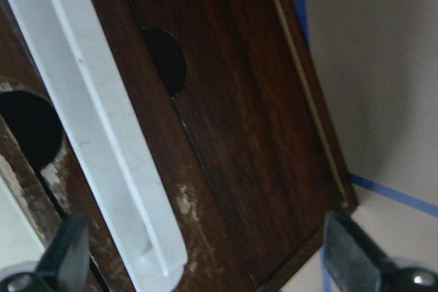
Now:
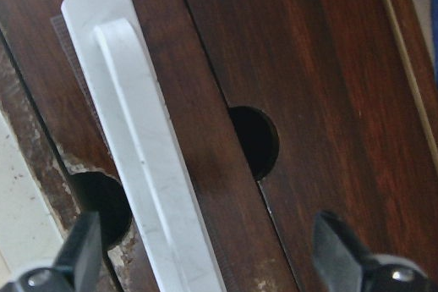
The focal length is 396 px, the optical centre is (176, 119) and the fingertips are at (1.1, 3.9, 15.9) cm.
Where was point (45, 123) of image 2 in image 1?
out of view
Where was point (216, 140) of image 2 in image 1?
[134, 60]
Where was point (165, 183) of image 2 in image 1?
[103, 80]
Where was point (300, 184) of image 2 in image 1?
[206, 98]
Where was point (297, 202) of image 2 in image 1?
[204, 115]
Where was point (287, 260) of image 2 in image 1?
[201, 165]
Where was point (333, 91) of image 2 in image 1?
[224, 18]
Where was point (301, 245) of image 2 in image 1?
[211, 152]
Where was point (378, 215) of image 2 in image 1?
[265, 123]
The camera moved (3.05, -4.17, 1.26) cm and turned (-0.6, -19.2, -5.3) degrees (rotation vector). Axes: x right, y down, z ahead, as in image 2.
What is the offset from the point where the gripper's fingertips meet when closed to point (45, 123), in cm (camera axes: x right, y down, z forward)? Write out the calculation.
In image 1: out of view, so can't triangulate
Depth ≈ 17.1 cm
Right of the camera = (x - centre x) · depth / focal length = (45 - 176) · 17.1 / 396 = -5.7 cm
Down from the camera = (y - centre y) · depth / focal length = (123 - 119) · 17.1 / 396 = 0.2 cm
Offset = (right, down, depth) - fingertips = (-5.7, 0.2, 17.1) - (1.1, 3.9, 15.9) = (-6.8, -3.7, 1.2) cm
Between the fingers? no
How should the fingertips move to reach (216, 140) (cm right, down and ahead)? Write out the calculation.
In image 1: (134, 60)
Lens distortion: small
Without the rotation = (134, 60) rotated by (0.6, 19.2, 5.3) degrees = (274, 57)
Disparity in y = 57 - 140 = -83 px
Pixels from centre = 57 - 119 = -62 px
Depth = (focal length · move down - pixels from centre · move ahead) / disparity = (396 · (-4.17) - (-62) · 1.26) / (-83) = (-1651.32 - (-78.12)) / (-83) = -1573.2 / (-83) = 19.0 cm
Right of the camera = (x - centre x) · depth / focal length = (216 - 176) · 19.0 / 396 = 1.9 cm
Down from the camera = (y - centre y) · depth / focal length = (140 - 119) · 19.0 / 396 = 1.0 cm
Offset = (right, down, depth) - fingertips = (1.9, 1.0, 19.0) - (1.1, 3.9, 15.9) = (0.8, -2.9, 3.1) cm
Between the fingers? no
